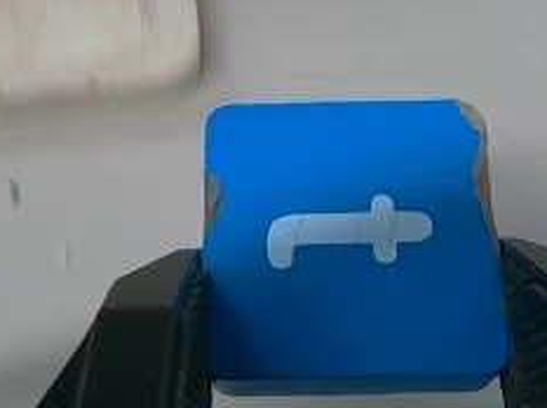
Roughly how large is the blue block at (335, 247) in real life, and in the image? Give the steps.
True size ≈ 3.1 cm
Edge pixels: (202, 252), (496, 242)
Apparent size = √((496 - 202)² + (252 - 242)²) = 294 px
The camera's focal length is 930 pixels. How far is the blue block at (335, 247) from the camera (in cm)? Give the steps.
Distance from the camera = focal length · true size / apparent size = 930 · 3.1 / 294 = 9.8 cm
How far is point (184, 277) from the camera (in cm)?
8.9
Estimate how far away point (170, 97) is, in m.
0.162
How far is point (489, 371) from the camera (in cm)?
9.1
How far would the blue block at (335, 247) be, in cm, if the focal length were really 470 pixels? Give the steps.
Distance from the camera = focal length · true size / apparent size = 470 · 3.1 / 294 = 5.0 cm
